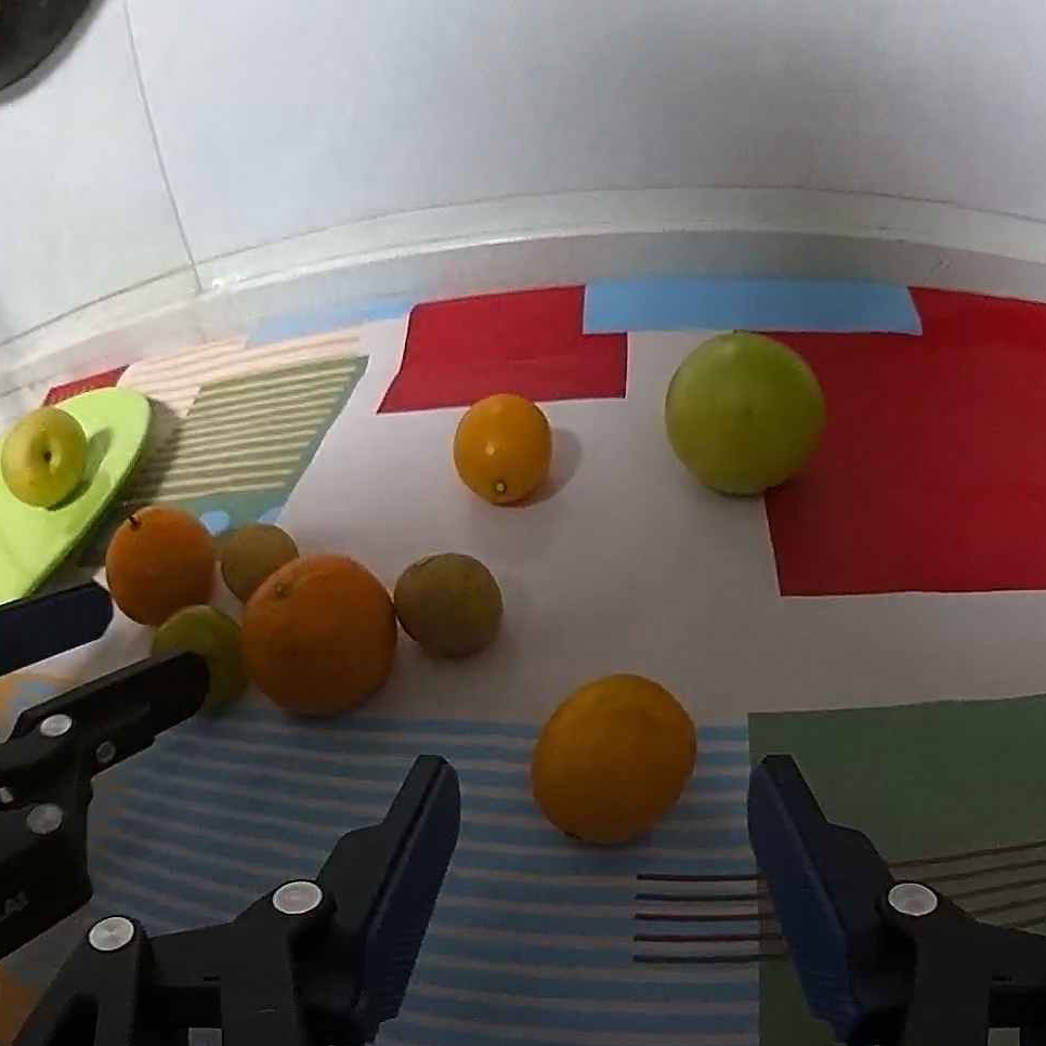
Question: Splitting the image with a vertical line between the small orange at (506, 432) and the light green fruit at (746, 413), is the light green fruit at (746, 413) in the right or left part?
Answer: Right

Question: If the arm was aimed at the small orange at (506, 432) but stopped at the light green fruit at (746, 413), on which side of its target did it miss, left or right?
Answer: Right

